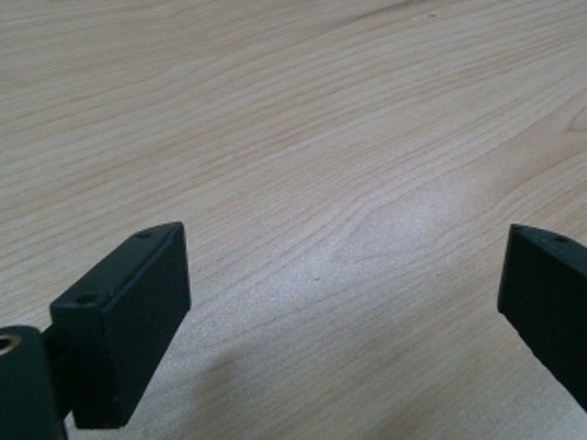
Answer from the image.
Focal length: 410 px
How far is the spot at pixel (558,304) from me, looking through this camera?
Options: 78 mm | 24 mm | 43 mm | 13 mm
78 mm
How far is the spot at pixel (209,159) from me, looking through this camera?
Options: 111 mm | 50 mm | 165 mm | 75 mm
165 mm
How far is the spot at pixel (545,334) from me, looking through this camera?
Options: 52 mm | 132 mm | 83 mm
83 mm
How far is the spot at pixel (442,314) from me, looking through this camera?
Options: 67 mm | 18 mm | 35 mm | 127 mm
127 mm
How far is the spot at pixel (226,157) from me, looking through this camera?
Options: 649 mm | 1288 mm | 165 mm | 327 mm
165 mm
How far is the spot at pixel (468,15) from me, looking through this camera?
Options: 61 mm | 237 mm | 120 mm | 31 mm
237 mm
